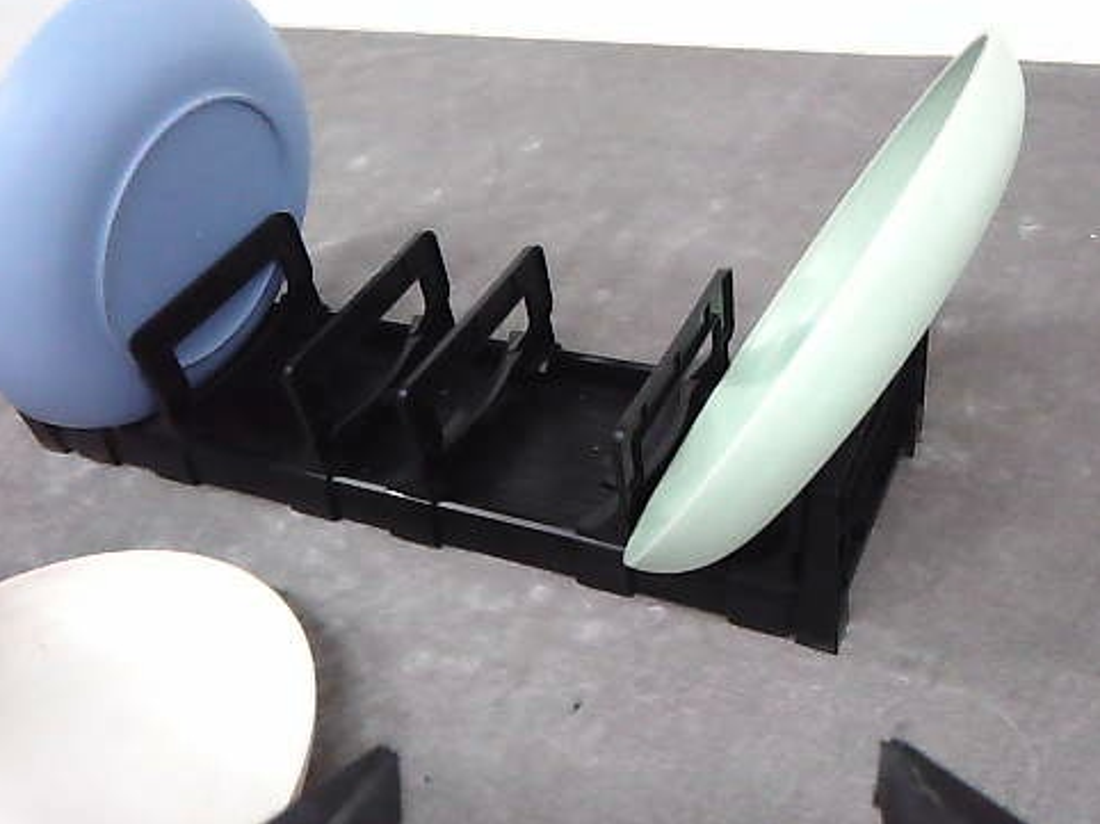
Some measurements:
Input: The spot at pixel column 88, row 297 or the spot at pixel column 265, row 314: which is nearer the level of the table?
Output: Of the spot at pixel column 88, row 297 and the spot at pixel column 265, row 314, the spot at pixel column 265, row 314 is lower.
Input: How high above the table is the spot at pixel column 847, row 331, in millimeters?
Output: Relative to the table, the height of the spot at pixel column 847, row 331 is 144 millimeters.
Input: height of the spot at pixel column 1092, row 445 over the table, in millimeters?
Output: Measured up from the table, the spot at pixel column 1092, row 445 is at 0 millimeters.
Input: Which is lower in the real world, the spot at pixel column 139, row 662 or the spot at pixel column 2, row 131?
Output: The one that's lower is the spot at pixel column 139, row 662.
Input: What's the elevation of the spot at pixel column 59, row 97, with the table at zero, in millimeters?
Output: Measured up from the table, the spot at pixel column 59, row 97 is at 173 millimeters.
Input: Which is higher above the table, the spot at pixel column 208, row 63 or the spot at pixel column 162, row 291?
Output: The one that's higher is the spot at pixel column 208, row 63.
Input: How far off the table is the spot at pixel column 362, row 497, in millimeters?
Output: Relative to the table, the height of the spot at pixel column 362, row 497 is 15 millimeters.
